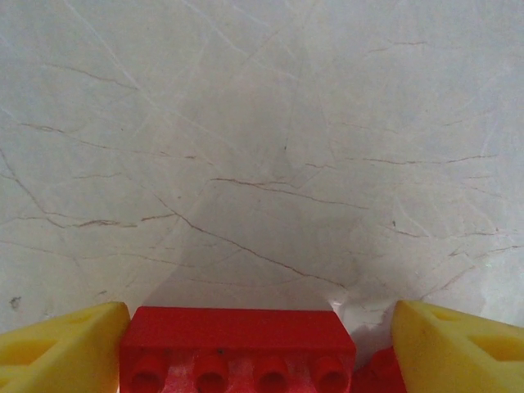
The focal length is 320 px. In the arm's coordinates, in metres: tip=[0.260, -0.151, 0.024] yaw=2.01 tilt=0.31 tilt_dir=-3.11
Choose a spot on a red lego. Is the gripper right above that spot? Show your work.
Red lego: pixel (175, 350)
Where the gripper would land: (260, 319)
Gap right in the picture ≈ -0.023 m
Gap up in the picture ≈ -0.001 m
Picture right, in the arm's axes = (cos(yaw), sin(yaw)) = (cos(2.01), sin(2.01)) = (-0.425, 0.905)
Picture up, in the arm's axes = (-sin(yaw), cos(yaw)) = (-0.905, -0.425)
Move = gap right × picture right + gap up × picture up = -0.023 × (-0.425, 0.905) + (-0.001) × (-0.905, -0.425) = (0.011, -0.020) m
Goal = tip + move = (0.260, -0.151) + (0.011, -0.020) = (0.271, -0.171) m
Distance to move = √(0.011² + (-0.020)²) = 0.023 m
Lined up (within 0.02 m)? 0.023 ≥ 0.02, so no
